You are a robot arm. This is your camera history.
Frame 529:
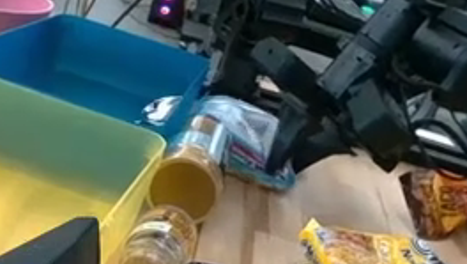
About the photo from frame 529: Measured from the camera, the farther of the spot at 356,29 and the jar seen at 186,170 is the spot at 356,29.
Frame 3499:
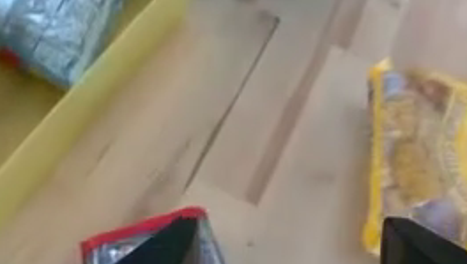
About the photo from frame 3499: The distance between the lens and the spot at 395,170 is 34.6 cm.
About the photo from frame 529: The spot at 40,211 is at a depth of 41.9 cm.
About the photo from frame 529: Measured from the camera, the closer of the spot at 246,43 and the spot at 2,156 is the spot at 2,156.
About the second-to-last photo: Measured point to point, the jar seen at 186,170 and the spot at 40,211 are 11.1 cm apart.
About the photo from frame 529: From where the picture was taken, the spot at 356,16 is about 123.3 cm away.
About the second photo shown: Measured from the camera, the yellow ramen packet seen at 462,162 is 35.9 cm away.
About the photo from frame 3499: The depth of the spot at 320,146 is 39.0 cm.
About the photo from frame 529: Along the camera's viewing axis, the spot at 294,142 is 53.4 cm out.
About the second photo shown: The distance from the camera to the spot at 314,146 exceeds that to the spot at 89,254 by 11.3 cm.
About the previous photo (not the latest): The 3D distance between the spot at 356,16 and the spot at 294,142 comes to 77.4 cm.
